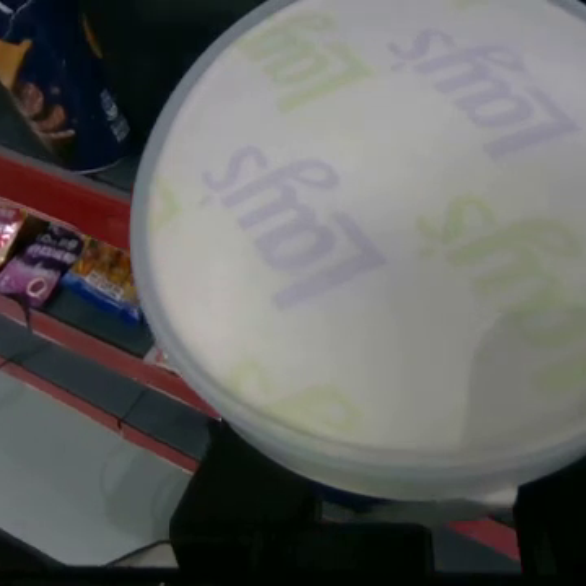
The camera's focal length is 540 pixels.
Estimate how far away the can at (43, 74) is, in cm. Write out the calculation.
True span ≈ 5.6 cm
Endpoints: (12, 94), (93, 43)
Span in the image = √((93 − 12)² + (94 − 43)²) = 96 px
Distance = focal length × true span / span in the image = 540 × 5.6 / 96 = 31.5 cm
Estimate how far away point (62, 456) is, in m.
1.195
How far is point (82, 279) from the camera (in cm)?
81.6
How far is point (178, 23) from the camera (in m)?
0.409
